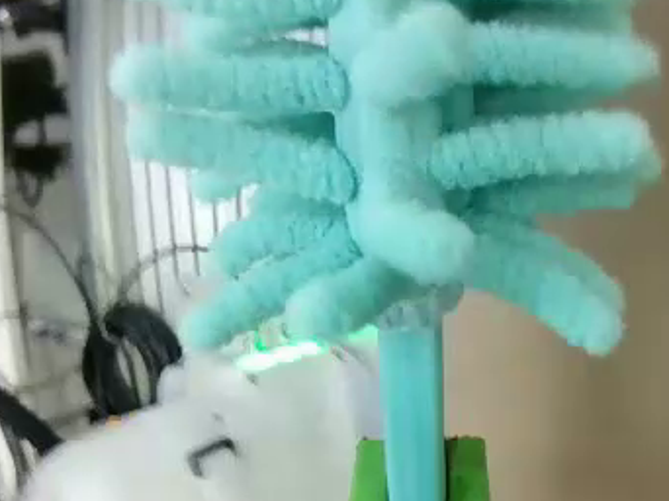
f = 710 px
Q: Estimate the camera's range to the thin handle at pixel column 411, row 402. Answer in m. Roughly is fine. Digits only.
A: 0.11
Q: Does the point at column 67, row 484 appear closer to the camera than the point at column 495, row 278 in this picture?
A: no
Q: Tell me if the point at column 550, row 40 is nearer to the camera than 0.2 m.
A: yes
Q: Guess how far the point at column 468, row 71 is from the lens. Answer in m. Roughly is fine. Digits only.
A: 0.09
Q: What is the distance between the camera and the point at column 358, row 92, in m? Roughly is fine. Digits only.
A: 0.09
